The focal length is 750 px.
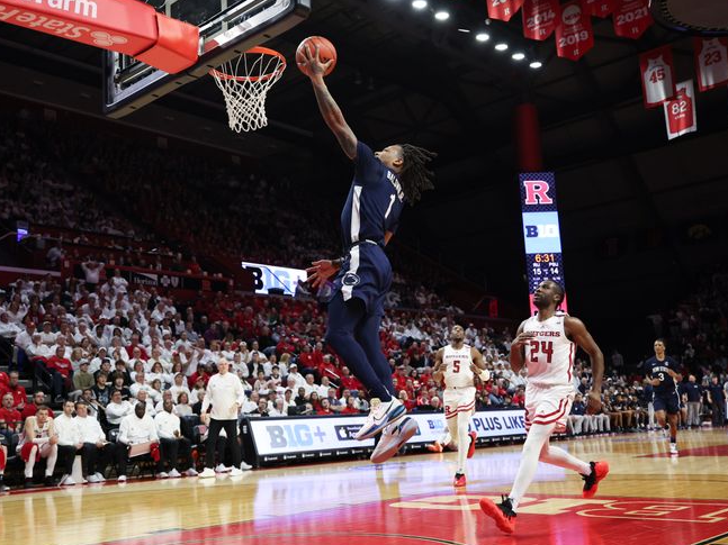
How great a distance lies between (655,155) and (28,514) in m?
26.9

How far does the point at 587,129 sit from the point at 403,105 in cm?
718

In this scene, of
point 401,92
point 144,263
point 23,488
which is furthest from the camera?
point 401,92

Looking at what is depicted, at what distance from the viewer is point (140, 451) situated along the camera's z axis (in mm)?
11947

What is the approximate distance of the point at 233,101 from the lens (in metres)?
9.49

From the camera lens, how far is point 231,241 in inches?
1015

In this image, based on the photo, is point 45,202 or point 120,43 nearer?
point 120,43

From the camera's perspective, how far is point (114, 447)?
1188 centimetres

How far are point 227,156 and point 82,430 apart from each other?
67.1ft

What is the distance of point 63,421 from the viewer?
11405 mm

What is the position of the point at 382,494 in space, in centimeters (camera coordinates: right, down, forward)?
(19, 233, 778)

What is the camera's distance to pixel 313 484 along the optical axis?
9.38m

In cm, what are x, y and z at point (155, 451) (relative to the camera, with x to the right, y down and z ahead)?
(-340, 292, 1208)

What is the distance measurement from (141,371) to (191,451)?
1.73 m

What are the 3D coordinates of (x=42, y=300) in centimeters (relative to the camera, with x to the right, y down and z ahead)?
(-674, 59, 1547)

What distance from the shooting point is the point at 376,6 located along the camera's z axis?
63.1ft

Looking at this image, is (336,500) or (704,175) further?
(704,175)

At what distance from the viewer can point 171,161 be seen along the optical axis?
28.0 meters

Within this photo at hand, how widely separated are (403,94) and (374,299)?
81.9 ft

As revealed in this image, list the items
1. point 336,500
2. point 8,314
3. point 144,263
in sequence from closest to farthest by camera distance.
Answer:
1. point 336,500
2. point 8,314
3. point 144,263

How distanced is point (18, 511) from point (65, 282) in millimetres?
10353

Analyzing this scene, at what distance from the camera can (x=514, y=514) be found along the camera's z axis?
4987 millimetres

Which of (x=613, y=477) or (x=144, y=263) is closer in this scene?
(x=613, y=477)
